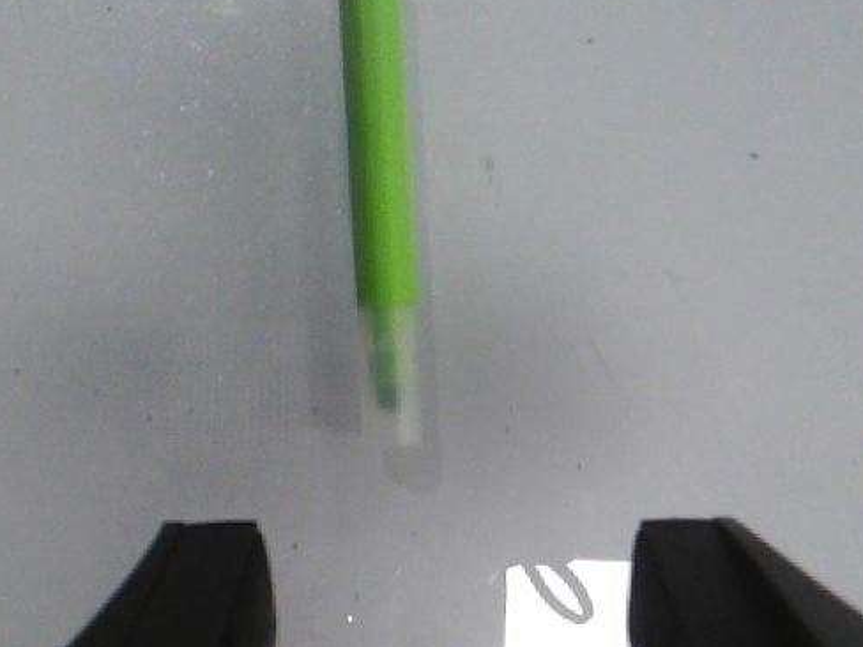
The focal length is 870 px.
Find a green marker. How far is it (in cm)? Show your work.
Position in the image: (377, 165)
Edges: (352, 195), (409, 191)
Size in pixels = √((409 - 352)² + (195 - 191)²) = 57 px
Actual size ≈ 1.5 cm
Distance = focal length · actual size / size in pixels = 870 · 1.5 / 57 = 22.9 cm
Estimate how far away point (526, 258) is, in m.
0.239
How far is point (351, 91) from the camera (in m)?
0.238
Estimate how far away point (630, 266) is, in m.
0.239
